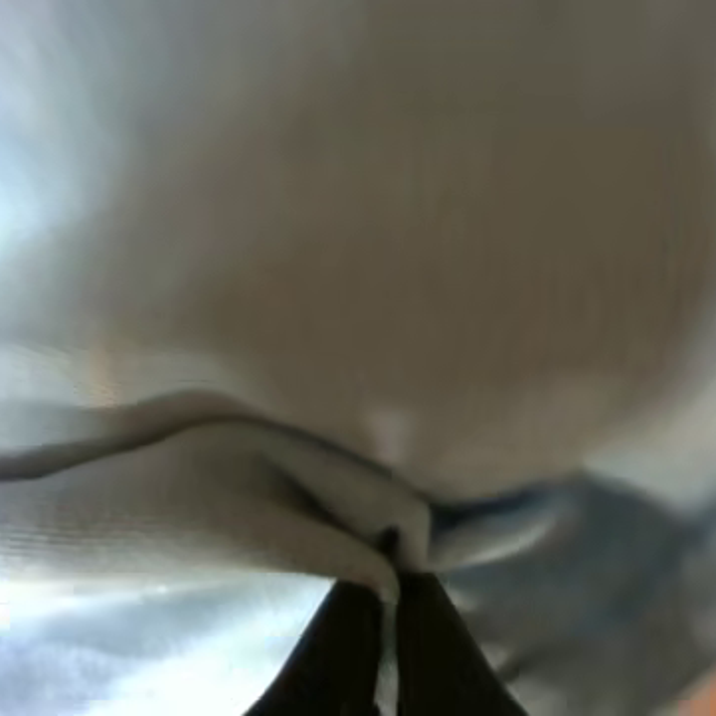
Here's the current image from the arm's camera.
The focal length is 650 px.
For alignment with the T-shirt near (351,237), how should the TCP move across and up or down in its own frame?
Left: 5 millimeters, then up: 48 millimeters.

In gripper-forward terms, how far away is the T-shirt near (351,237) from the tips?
20 millimeters.

